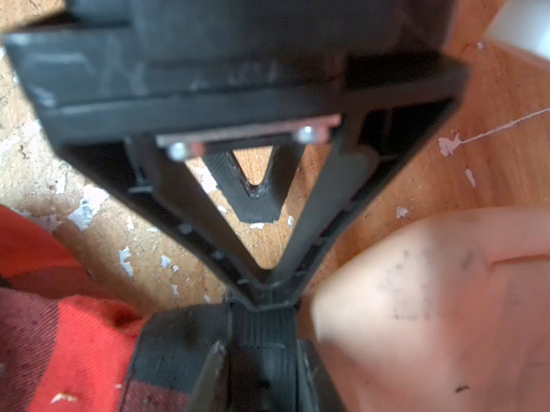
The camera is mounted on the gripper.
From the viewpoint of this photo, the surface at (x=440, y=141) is 183 mm away.
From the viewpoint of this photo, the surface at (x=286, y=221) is 177 mm away.
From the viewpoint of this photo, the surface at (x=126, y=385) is 116 mm away.
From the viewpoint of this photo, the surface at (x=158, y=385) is 116 mm away.
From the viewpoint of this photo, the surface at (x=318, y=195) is 73 mm away.
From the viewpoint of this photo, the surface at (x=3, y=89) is 166 mm away.
